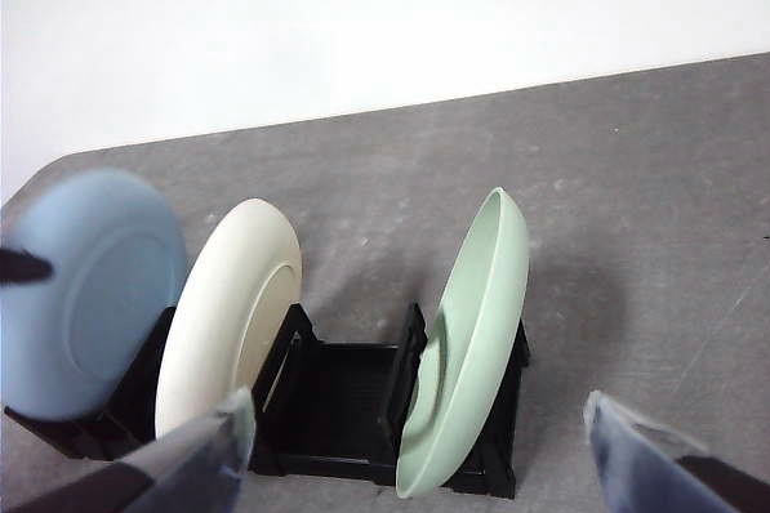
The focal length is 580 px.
[request] Measure the sideways offset of the blue plate located at column 84, row 293 from the jaws.
[reply] 23.5 centimeters left
[request] How deep is the rack located at column 335, row 416 relative to the fingertips, in the gripper's pointing direction?
[reply] 28.7 centimeters
[request] Tell me the sideways offset of the rack located at column 335, row 416 relative to the end effector.
[reply] 6.9 centimeters left
[request] Robot, how far up or down in your own frame do you need to shift to line up with the rack located at column 335, row 416?
[reply] 18.7 centimeters down
